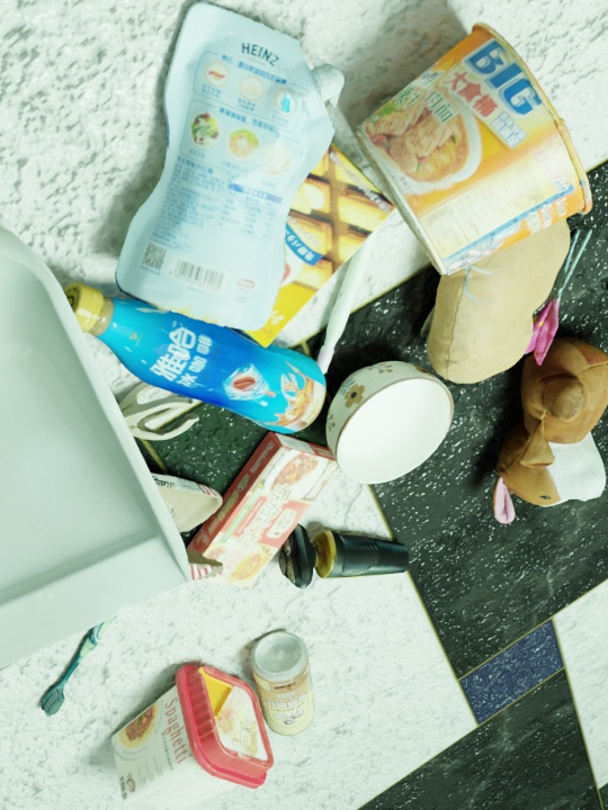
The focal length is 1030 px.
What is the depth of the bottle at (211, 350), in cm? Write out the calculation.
Edges: (74, 314), (325, 398)
True span ≈ 19.2 cm
Span in the image = √((325 - 74)² + (398 - 314)²) = 265 px
Depth = focal length × true span / span in the image = 1030 × 19.2 / 265 = 74.6 cm
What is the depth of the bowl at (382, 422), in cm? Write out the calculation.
Edges: (326, 422), (452, 422)
True span ≈ 10.9 cm
Span in the image = 452 - 326 = 126 px
Depth = focal length × true span / span in the image = 1030 × 10.9 / 126 = 89.1 cm
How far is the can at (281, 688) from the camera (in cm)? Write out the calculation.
Edges: (275, 631), (288, 735)
True span ≈ 10.9 cm
Span in the image = √((288 - 275)² + (735 - 631)²) = 105 px
Depth = focal length × true span / span in the image = 1030 × 10.9 / 105 = 106.9 cm
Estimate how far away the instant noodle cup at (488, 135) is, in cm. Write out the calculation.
Edges: (473, 26), (589, 210)
True span ≈ 15.1 cm
Span in the image = √((589 - 473)² + (210 - 26)²) = 218 px
Depth = focal length × true span / span in the image = 1030 × 15.1 / 218 = 71.3 cm
